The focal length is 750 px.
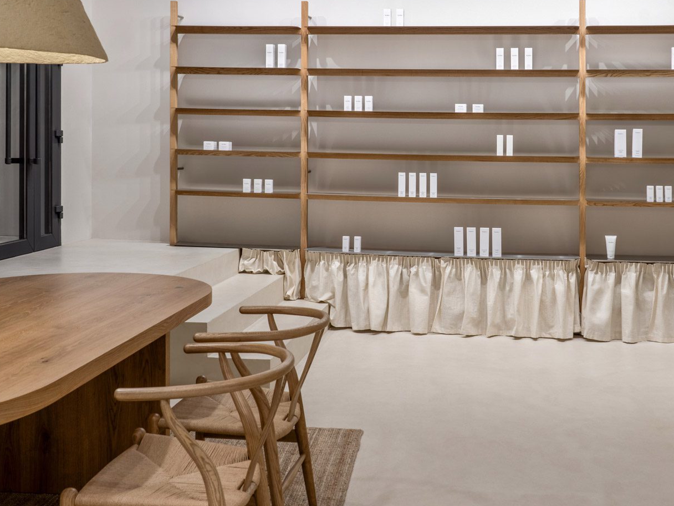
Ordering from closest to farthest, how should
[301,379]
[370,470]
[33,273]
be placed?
[301,379]
[370,470]
[33,273]

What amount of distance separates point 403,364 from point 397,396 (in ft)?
1.89

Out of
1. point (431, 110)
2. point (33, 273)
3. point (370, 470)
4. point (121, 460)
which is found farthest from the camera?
point (431, 110)

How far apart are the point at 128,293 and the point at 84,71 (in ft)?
12.4

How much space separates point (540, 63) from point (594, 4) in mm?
579

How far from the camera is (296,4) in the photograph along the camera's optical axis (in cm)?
571

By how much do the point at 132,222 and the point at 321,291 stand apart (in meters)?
1.71

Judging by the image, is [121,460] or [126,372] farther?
[126,372]

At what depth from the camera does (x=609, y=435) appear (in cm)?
349

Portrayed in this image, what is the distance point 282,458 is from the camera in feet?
11.2

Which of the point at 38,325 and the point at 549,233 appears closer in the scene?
the point at 38,325

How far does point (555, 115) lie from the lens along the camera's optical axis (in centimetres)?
509

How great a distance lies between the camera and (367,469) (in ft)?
10.6

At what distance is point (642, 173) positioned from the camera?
531 cm

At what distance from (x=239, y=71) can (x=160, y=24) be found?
0.85m

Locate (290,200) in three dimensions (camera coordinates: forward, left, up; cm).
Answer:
(590, 35, 41)

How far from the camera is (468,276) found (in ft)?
17.2

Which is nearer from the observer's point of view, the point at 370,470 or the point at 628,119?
the point at 370,470

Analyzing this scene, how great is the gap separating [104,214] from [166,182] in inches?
22.4

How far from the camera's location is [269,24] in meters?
5.80

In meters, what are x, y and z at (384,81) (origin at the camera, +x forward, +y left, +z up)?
(5.64, -0.37, 1.30)

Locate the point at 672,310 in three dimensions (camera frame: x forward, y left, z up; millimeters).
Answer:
(4987, -2291, -394)

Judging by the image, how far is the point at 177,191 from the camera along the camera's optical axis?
5.78 meters
